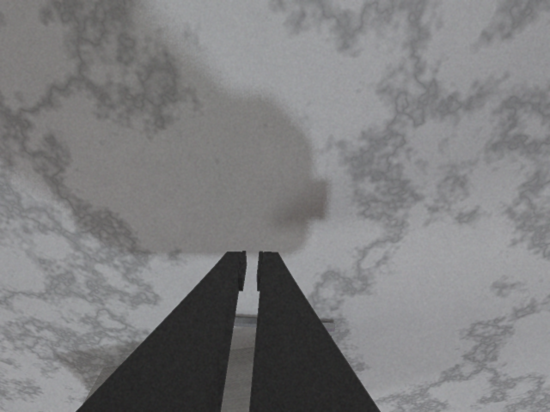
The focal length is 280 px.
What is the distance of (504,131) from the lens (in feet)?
0.325

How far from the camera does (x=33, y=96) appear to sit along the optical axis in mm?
96

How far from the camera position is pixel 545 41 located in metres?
0.086

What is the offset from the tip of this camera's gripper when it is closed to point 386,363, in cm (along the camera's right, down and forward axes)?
(7.4, 7.3, 5.4)

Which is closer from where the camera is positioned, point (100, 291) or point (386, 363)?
point (100, 291)

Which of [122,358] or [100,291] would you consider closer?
[100,291]

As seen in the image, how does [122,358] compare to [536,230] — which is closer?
[536,230]

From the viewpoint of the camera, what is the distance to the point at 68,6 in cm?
8.4

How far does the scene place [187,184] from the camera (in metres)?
0.111

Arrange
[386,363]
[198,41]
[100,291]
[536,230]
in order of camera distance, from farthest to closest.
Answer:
[386,363] → [100,291] → [536,230] → [198,41]

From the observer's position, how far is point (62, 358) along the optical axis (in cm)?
16.7

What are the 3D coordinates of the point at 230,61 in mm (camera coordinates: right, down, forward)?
(-14, -47, 90)

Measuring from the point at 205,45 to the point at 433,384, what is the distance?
0.720ft

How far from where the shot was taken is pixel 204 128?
3.95 inches

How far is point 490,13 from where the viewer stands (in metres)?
0.083

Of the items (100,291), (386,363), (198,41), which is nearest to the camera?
(198,41)

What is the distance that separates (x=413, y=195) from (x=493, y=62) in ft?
0.163

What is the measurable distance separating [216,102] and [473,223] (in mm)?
115

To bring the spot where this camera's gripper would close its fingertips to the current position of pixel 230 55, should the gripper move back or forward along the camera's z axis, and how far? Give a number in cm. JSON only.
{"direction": "back", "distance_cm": 2.1}

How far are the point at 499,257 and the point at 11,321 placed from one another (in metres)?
0.250

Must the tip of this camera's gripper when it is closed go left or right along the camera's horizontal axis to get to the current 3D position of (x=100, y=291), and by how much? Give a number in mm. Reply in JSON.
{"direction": "left", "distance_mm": 79}

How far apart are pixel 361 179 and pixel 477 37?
0.056m

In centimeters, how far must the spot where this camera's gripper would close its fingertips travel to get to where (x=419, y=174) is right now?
7.2

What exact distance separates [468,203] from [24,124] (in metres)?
0.172

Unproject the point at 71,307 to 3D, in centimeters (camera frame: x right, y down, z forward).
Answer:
(-10.7, 5.4, 14.6)

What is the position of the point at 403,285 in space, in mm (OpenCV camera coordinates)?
(62, 38, 135)

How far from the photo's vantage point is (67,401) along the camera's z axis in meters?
0.190
